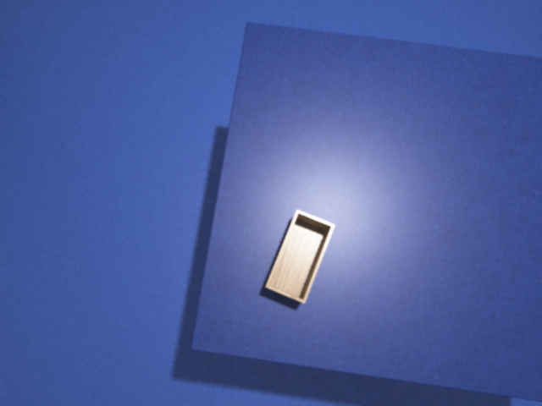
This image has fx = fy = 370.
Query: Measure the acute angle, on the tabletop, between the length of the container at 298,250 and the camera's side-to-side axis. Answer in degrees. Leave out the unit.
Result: 68
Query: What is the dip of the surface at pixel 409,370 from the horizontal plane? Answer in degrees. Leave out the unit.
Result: 0
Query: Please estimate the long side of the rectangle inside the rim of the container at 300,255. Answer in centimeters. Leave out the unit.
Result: 14.1
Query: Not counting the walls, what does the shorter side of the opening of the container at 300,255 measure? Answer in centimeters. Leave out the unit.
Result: 6.5
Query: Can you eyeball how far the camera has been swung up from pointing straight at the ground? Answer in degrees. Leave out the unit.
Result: 11
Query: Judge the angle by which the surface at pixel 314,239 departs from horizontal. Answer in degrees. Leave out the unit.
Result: 0
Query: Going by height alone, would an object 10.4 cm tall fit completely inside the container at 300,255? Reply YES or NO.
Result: NO
